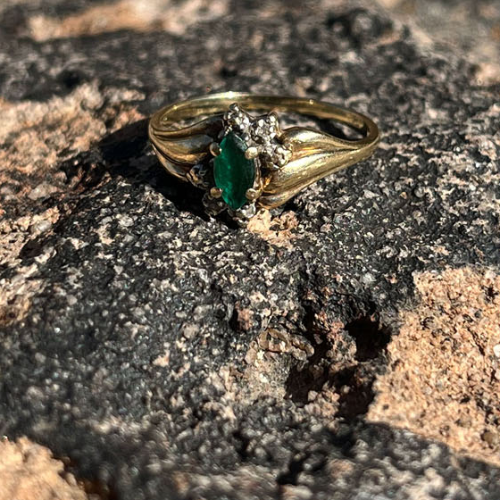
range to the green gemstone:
139 millimeters
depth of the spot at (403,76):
159 millimeters
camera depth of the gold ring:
141 millimeters
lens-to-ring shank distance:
154 millimeters
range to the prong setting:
140 millimeters
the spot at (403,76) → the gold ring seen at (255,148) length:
25 millimeters
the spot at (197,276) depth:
138 millimeters
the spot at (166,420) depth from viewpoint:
130 millimeters
